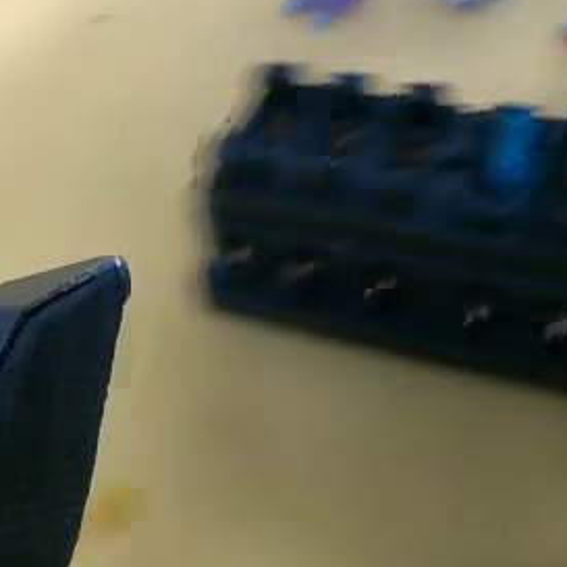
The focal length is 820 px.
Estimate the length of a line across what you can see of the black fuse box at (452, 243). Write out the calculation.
Real span ≈ 4.9 cm
Endpoints: (426, 355), (484, 108)
Apparent span = sqrt((484 - 426)^2 + (355 - 108)^2) = 254 px
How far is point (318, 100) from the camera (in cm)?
16.8
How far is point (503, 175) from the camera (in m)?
0.143
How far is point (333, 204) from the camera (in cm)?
15.1
